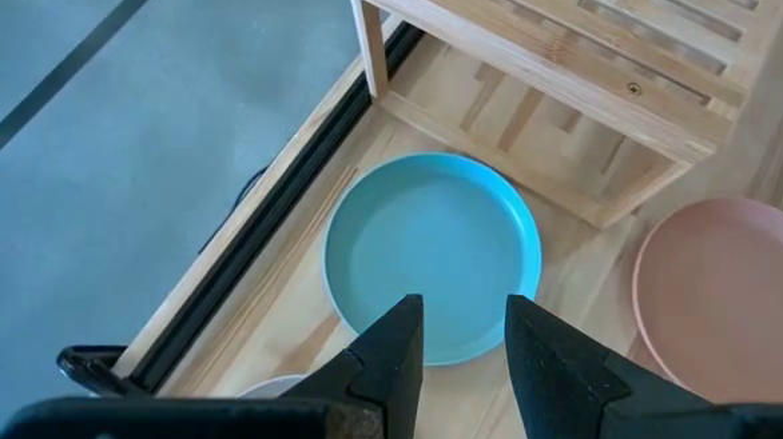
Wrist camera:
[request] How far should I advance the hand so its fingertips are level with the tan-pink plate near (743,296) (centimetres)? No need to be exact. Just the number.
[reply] 25
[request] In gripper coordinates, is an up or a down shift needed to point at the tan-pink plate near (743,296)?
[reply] down
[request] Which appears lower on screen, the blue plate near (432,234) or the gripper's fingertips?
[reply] the gripper's fingertips
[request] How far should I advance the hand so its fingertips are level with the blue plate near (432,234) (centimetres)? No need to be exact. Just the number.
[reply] 28
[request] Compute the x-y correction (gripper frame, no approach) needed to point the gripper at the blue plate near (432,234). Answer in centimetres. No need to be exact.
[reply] left: 1, down: 7
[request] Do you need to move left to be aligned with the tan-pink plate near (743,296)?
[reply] no
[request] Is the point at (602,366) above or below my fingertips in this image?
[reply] below
